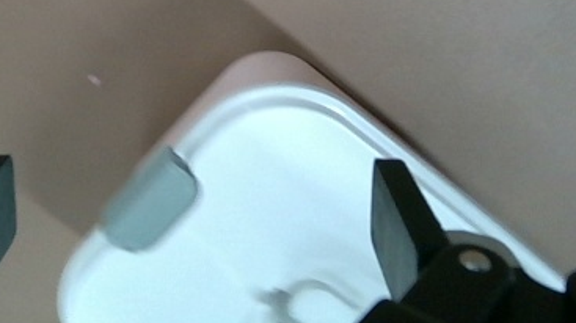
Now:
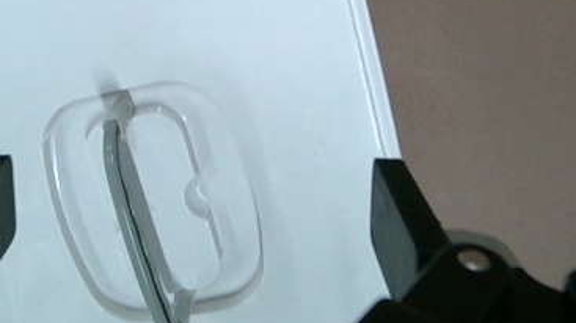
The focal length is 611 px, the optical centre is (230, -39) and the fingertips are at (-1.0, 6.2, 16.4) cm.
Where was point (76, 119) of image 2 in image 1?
out of view
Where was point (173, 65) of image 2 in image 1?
[292, 253]
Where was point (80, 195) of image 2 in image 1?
out of view
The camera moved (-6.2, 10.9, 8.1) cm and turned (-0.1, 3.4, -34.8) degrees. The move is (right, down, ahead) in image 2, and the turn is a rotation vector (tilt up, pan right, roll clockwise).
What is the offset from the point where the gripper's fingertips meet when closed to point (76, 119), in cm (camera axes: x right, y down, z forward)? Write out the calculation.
Match in image 1: out of view, so can't triangulate
Depth by eye ≈ 28.3 cm
Right of the camera = (x - centre x) · depth / focal length = (76 - 230) · 28.3 / 611 = -7.1 cm
Down from the camera = (y - centre y) · depth / focal length = (119 - (-39)) · 28.3 / 611 = 7.3 cm
Offset = (right, down, depth) - fingertips = (-7.1, 7.3, 28.3) - (-1.0, 6.2, 16.4) = (-6.1, 1.1, 11.9) cm
Would closing now pinch that exact spot? no
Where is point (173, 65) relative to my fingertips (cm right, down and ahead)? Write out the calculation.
Match in image 1: (292, 253)
Lens distortion: small
Without the rotation = (292, 253) rotated by (0.1, -3.4, 34.8) degrees = (80, 225)
Disparity in y = 225 - 65 = 160 px
Pixels from centre = 225 - (-39) = 264 px
Depth = (focal length · move down - pixels from centre · move ahead) / disparity = (611 · 10.9 - 264 · 8.1) / 160 = (6659.9 - 2138.4) / 160 = 4521.5 / 160 = 28.3 cm
Right of the camera = (x - centre x) · depth / focal length = (173 - 230) · 28.3 / 611 = -2.6 cm
Down from the camera = (y - centre y) · depth / focal length = (65 - (-39)) · 28.3 / 611 = 4.8 cm
Offset = (right, down, depth) - fingertips = (-2.6, 4.8, 28.3) - (-1.0, 6.2, 16.4) = (-1.6, -1.4, 11.9) cm
Would closing now pinch that exact spot? no
